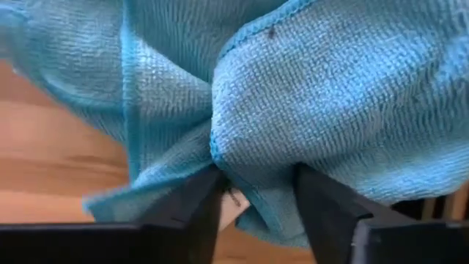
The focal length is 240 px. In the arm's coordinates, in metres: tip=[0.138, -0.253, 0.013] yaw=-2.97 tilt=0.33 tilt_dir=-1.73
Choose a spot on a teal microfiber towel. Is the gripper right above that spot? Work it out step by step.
Teal microfiber towel: at (256, 86)
Going straight down, the gripper lands at: (260, 173)
Offset right in the picture ~ -0.006 m
Offset up in the picture ~ 0.036 m
Picture right, in the arm's axes = (cos(yaw), sin(yaw)) = (cos(-2.97), sin(-2.97)) = (-0.985, -0.171)
Picture up, in the arm's axes = (-sin(yaw), cos(yaw)) = (0.171, -0.985)
Move = offset right * picture right + offset up * picture up = -0.006 * (-0.985, -0.171) + 0.036 * (0.171, -0.985) = (0.012, -0.034) m
Target = tip + move = (0.138, -0.253) + (0.012, -0.034) = (0.150, -0.287) m
Length of the move = sqrt(0.012**2 + (-0.034)**2) = 0.036 m
Lined up (within 0.02 m)? 0.036 >= 0.02, so no
